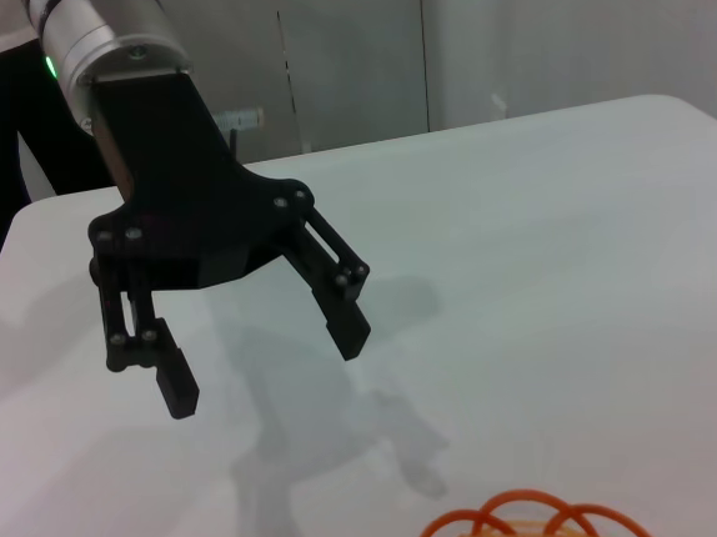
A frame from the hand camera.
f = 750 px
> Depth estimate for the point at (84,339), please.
479 millimetres.
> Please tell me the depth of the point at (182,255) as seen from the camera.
265 millimetres.
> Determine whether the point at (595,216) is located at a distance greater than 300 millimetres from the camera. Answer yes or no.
Yes.
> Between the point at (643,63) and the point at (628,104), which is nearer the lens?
The point at (628,104).
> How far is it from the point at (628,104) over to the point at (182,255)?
578 millimetres.
